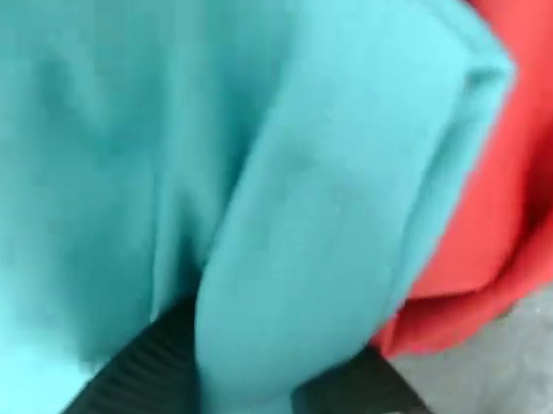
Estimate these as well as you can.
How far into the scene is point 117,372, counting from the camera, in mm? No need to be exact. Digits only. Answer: 91
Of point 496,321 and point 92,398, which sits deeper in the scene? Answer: point 496,321
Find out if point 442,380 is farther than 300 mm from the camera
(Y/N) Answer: N.
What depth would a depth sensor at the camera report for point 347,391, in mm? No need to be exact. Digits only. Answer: 89
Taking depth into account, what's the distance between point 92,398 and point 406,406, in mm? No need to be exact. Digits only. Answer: 59
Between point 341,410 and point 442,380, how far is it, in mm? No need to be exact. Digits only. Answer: 136
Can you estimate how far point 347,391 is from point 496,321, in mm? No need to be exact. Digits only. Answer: 124
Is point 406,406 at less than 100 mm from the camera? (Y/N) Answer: Y.
